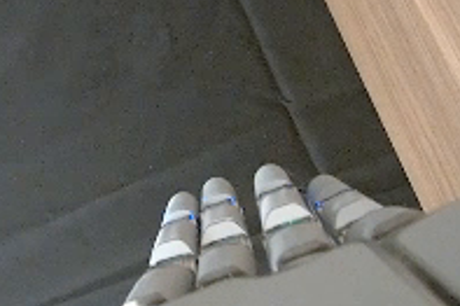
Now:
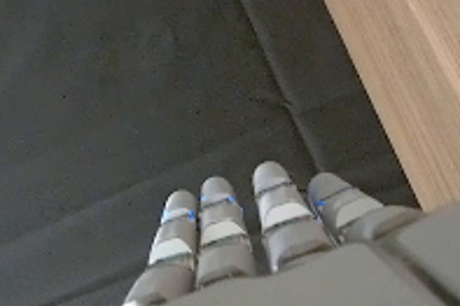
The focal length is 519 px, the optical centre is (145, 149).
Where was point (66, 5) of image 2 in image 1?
[59, 0]
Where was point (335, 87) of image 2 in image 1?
[334, 85]
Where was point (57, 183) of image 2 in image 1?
[48, 182]
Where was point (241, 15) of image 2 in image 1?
[238, 11]
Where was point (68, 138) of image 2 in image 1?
[61, 137]
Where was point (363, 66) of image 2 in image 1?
[363, 64]
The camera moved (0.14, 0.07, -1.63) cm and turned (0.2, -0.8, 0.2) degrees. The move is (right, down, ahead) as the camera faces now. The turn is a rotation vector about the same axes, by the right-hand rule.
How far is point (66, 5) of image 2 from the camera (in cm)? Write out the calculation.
Same point in image 1: (59, 0)
Lens distortion: small, but non-square pixels can throw off triangulation
Depth ~ 73.3 cm
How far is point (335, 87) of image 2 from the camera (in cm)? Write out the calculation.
Same point in image 1: (334, 85)
Lens distortion: small, but non-square pixels can throw off triangulation
Depth ~ 56.9 cm
